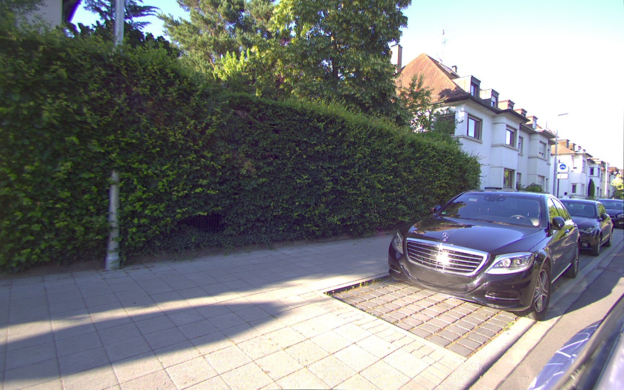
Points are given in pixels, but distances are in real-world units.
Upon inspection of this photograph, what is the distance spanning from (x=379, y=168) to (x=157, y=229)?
555 centimetres

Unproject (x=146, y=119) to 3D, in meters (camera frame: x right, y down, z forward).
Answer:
(-2.41, -1.03, 4.81)

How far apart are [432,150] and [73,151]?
9411 millimetres

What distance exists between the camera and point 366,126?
7907 mm

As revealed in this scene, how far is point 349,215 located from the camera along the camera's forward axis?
8.02 m

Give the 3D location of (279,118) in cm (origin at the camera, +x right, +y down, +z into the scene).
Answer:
(-55, -137, 633)

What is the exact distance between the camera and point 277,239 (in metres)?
6.87

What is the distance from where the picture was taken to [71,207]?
4378mm

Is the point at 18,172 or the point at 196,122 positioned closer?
the point at 18,172

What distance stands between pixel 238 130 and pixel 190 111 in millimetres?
963

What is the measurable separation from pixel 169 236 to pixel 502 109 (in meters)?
23.9

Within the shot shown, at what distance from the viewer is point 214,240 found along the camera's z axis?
5.86 meters

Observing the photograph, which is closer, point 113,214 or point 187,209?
point 113,214

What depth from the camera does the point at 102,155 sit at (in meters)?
4.53

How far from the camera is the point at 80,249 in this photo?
176 inches

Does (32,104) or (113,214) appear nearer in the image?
(32,104)

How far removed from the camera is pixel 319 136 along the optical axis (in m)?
6.99

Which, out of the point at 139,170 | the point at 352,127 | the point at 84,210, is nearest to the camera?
the point at 84,210

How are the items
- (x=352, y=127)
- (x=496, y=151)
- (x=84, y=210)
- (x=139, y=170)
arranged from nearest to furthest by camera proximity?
(x=84, y=210) → (x=139, y=170) → (x=352, y=127) → (x=496, y=151)

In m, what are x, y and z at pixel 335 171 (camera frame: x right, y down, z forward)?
(0.64, -0.44, 7.43)

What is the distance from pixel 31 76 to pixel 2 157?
3.25ft

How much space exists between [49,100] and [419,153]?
8.92 metres

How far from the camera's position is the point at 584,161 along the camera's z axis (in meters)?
41.7
